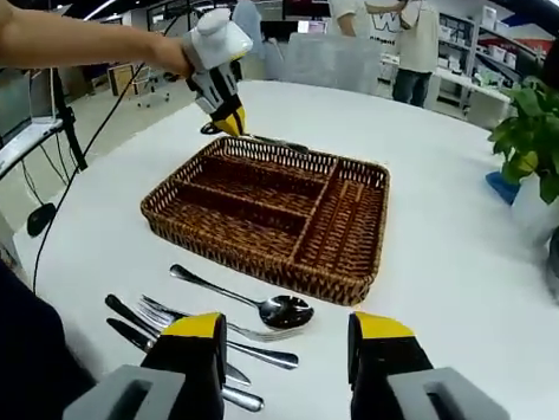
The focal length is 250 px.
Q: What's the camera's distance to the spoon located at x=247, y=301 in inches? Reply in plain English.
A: About 11 in.
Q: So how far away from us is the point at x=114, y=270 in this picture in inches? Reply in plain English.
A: Estimated at 12 in.
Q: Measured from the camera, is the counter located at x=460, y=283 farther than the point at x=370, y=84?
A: nope
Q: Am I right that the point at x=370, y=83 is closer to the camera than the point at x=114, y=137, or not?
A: yep
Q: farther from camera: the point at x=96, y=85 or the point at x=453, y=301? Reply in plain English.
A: The point at x=96, y=85 is farther.
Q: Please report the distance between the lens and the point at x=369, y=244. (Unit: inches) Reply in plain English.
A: Its depth is about 14 in.
